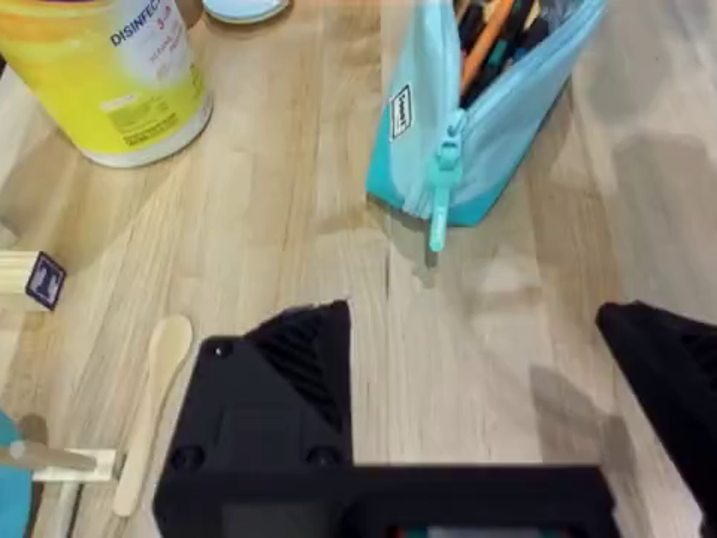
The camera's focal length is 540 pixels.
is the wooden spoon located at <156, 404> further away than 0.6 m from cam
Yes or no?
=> no
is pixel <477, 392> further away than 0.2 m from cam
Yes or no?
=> yes
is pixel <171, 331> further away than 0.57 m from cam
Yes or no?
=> no
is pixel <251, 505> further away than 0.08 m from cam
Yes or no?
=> yes
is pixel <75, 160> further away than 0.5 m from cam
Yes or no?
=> no
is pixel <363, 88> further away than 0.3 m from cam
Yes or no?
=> yes
